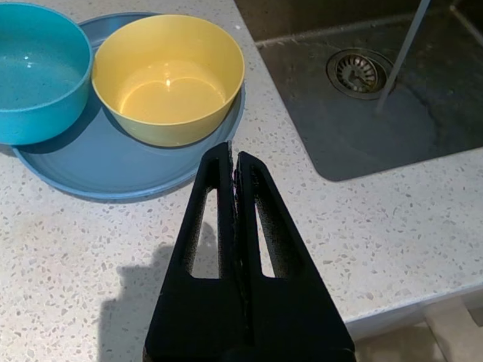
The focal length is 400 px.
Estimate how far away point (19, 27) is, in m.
0.333
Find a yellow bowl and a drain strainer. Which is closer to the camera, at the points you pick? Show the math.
Yellow bowl: at (169, 59), depth ~ 36.2 cm
Drain strainer: at (357, 66), depth ~ 66.3 cm
Comparison: 36.2 < 66.3
Answer: yellow bowl
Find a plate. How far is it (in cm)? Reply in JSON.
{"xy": [101, 166], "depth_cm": 32.0}
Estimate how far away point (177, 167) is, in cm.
31.7
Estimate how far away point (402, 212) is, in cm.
30.3
